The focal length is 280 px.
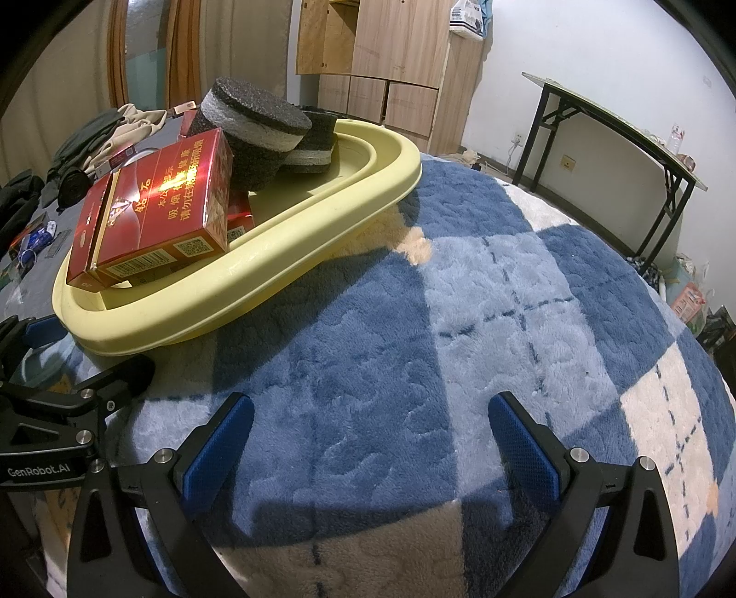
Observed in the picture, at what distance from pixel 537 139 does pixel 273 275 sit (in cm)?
192.5

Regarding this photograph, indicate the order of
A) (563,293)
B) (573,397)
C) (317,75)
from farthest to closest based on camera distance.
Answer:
(317,75) → (563,293) → (573,397)

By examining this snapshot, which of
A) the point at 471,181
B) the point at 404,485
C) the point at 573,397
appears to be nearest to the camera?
the point at 404,485

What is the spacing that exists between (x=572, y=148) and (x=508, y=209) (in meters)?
1.734

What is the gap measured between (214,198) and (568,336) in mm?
188

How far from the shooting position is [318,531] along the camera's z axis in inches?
2.93

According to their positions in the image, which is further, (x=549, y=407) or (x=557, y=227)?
(x=557, y=227)

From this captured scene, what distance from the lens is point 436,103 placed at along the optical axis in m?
1.266

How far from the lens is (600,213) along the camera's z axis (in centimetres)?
124.9

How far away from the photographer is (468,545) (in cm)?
7.0

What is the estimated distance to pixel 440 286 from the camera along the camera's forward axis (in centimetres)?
14.5

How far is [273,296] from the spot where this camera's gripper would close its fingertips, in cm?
6.8

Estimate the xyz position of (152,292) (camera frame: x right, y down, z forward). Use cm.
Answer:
(-10.4, -1.0, 10.5)

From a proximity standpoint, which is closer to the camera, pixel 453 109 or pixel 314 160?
pixel 314 160

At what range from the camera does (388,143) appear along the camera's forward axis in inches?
7.42

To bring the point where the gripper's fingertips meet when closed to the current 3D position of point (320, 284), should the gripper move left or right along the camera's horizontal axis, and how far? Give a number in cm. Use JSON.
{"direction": "left", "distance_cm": 2.7}

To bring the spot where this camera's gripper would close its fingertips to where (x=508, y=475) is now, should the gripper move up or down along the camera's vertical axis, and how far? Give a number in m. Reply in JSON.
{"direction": "down", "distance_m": 0.026}

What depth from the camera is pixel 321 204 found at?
115 mm

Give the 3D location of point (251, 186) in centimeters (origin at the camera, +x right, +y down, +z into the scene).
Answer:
(-7.1, -7.6, 14.5)

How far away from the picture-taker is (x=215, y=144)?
96 millimetres

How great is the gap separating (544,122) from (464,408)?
1.616 metres

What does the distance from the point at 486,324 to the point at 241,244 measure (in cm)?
12.1

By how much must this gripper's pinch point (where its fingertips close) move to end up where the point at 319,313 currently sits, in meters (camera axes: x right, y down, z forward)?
(-0.025, -0.036, 0.002)

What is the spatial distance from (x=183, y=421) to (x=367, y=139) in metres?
0.238

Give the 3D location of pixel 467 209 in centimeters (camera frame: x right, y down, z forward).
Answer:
(7.3, -8.0, 19.7)

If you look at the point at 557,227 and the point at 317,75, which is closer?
the point at 557,227

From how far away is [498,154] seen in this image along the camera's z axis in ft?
5.090
